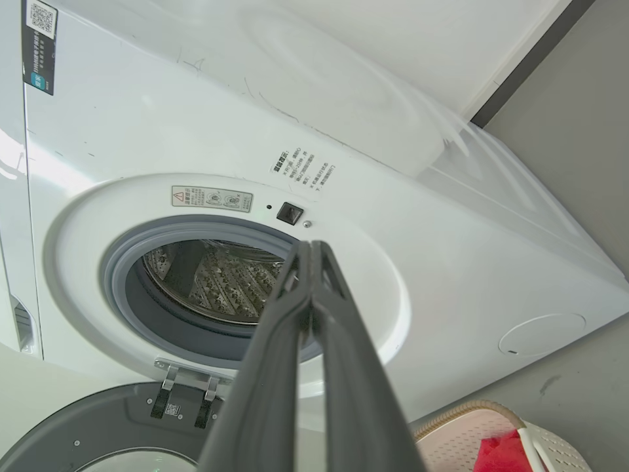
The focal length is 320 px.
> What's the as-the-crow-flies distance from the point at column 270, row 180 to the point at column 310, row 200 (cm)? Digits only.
4.2
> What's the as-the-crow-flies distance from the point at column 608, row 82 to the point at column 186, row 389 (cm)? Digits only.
95.3
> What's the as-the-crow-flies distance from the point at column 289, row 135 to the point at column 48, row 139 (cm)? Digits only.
21.1
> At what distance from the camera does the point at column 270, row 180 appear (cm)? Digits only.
28.7
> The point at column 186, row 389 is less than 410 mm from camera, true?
no
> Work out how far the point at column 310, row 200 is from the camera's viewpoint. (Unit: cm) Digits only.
30.2
